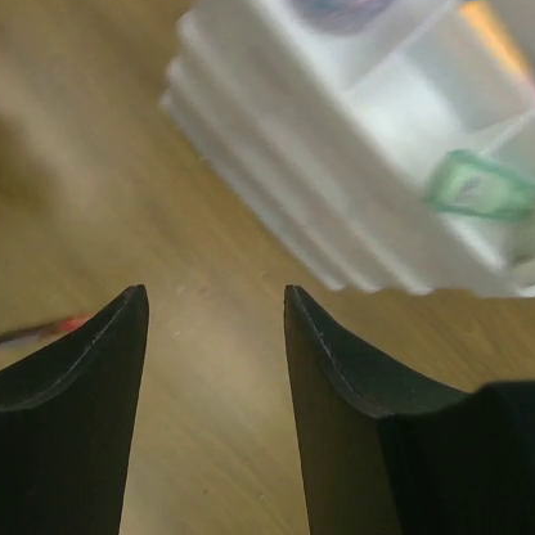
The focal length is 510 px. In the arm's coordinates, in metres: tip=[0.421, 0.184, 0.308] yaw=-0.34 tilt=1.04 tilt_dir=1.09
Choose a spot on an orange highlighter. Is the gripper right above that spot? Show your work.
Orange highlighter: at (498, 28)
Going straight down, the gripper lands at: (146, 303)
Error right in the image ≈ 0.144 m
Error up in the image ≈ 0.125 m
Image right, in the arm's axes = (cos(yaw), sin(yaw)) = (cos(-0.34), sin(-0.34)) = (0.943, -0.333)
Image up, in the arm's axes = (-sin(yaw), cos(yaw)) = (0.333, 0.943)
Move = error right * image right + error up * image up = 0.144 * (0.943, -0.333) + 0.125 * (0.333, 0.943) = (0.177, 0.070) m
New position = tip + move = (0.421, 0.184) + (0.177, 0.070) = (0.598, 0.254) m
Distance to move = sqrt(0.177^2 + 0.070^2) = 0.190 m
Lined up (within 0.02 m)? 0.190 >= 0.02, so no
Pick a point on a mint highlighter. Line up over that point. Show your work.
Mint highlighter: at (482, 187)
Going straight down, the gripper lands at: (146, 303)
Error right in the image ≈ 0.135 m
Error up in the image ≈ 0.051 m
Image right, in the arm's axes = (cos(yaw), sin(yaw)) = (cos(-0.34), sin(-0.34)) = (0.943, -0.333)
Image up, in the arm's axes = (-sin(yaw), cos(yaw)) = (0.333, 0.943)
Move = error right * image right + error up * image up = 0.135 * (0.943, -0.333) + 0.051 * (0.333, 0.943) = (0.144, 0.003) m
New position = tip + move = (0.421, 0.184) + (0.144, 0.003) = (0.565, 0.187) m
Distance to move = sqrt(0.144^2 + 0.003^2) = 0.144 m
Lined up before moving (within 0.02 m)? 0.144 >= 0.02, so no
